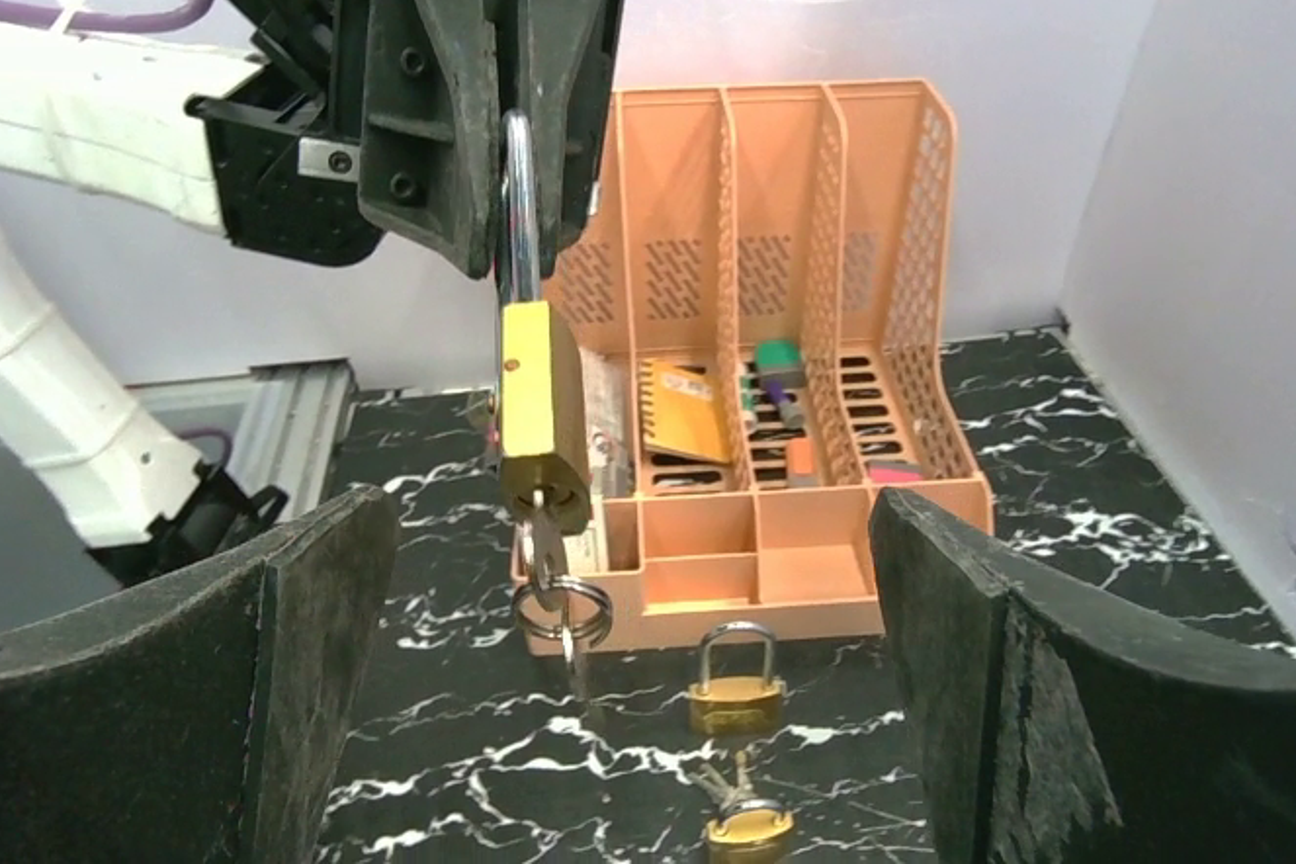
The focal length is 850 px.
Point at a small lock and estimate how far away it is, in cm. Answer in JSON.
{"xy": [737, 698], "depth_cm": 52.0}
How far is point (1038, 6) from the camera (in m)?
0.696
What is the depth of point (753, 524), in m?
0.588
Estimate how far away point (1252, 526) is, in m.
0.652
